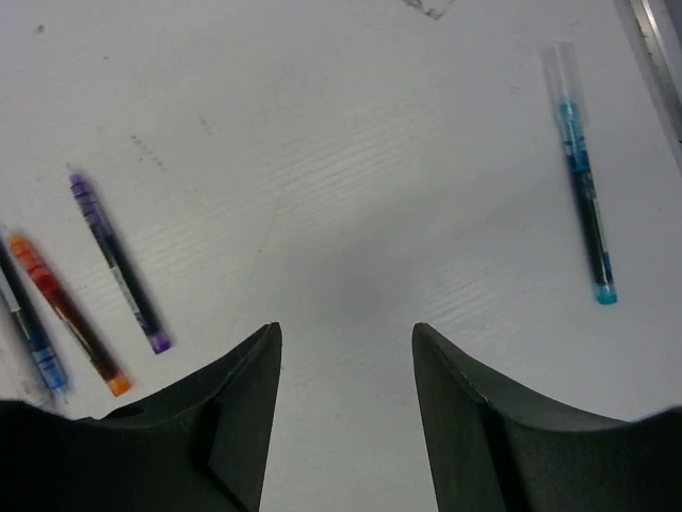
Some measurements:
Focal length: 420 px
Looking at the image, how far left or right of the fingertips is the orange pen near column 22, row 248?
19 cm to the left
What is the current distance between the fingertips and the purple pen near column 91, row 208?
19 cm
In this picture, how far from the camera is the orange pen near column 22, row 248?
25 cm
